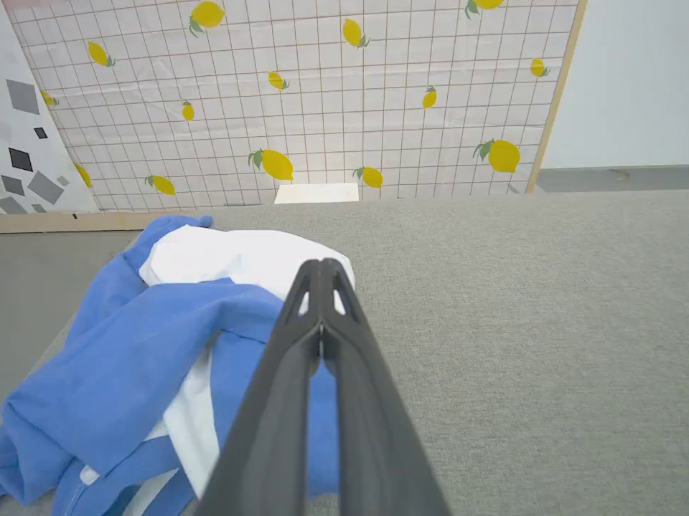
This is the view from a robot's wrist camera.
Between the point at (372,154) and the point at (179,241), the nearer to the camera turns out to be the point at (179,241).
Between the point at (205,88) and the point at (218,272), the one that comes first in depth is the point at (218,272).
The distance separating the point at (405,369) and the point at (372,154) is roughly 0.76 m.
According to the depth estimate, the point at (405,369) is 0.26 m from the camera.
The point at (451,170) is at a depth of 0.96 m.
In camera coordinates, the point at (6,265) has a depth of 0.97 m.
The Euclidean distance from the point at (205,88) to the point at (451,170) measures 0.66 m.
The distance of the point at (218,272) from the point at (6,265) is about 1.19 m.
